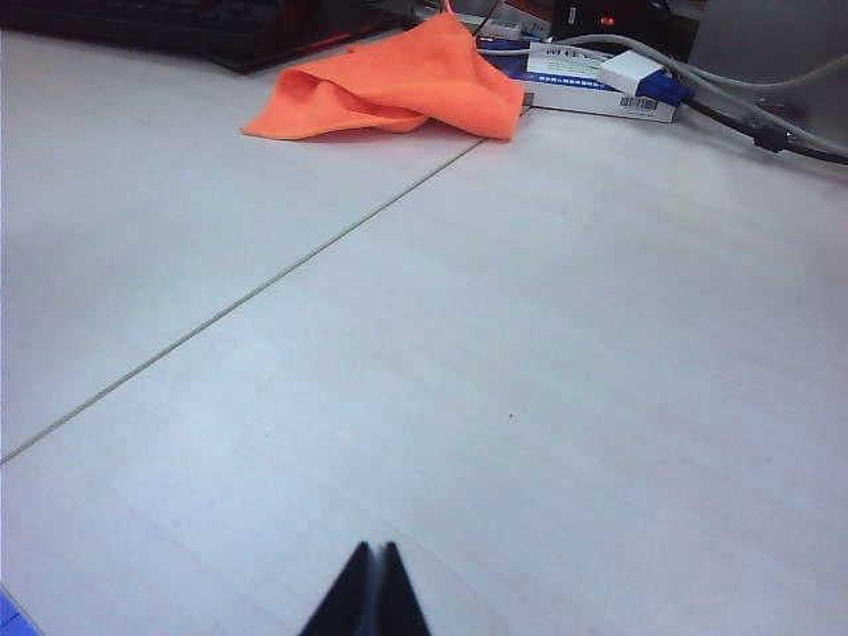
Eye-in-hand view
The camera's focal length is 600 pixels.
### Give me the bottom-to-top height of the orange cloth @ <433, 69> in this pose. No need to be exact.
It stands 5 cm high.

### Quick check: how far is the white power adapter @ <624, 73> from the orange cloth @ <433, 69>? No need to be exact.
It comes to 16 cm.

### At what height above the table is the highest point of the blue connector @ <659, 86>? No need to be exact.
It reaches 4 cm.

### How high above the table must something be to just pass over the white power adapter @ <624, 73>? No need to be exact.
Its top is 4 cm up.

